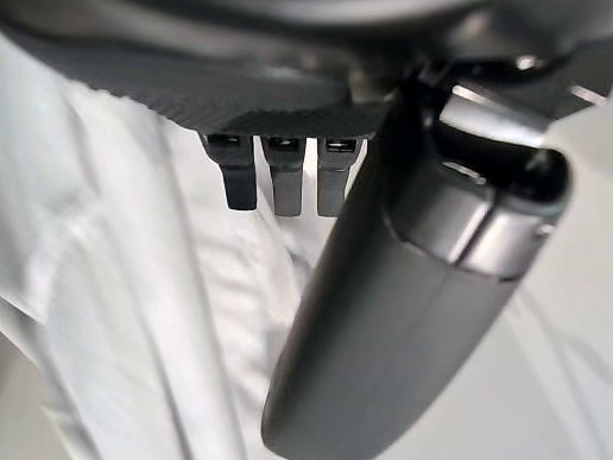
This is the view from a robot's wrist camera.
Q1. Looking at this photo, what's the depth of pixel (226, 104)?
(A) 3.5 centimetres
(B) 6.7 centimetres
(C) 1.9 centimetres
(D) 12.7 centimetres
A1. (B) 6.7 centimetres

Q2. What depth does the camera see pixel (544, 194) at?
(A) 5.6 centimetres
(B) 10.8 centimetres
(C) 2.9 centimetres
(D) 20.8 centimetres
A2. (A) 5.6 centimetres

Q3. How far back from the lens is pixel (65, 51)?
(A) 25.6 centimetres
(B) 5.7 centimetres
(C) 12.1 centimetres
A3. (B) 5.7 centimetres

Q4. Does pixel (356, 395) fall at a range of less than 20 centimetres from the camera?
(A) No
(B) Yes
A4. (B) Yes

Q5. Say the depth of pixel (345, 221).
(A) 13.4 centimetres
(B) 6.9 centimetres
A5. (B) 6.9 centimetres

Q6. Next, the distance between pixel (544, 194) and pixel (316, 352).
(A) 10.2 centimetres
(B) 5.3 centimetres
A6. (B) 5.3 centimetres

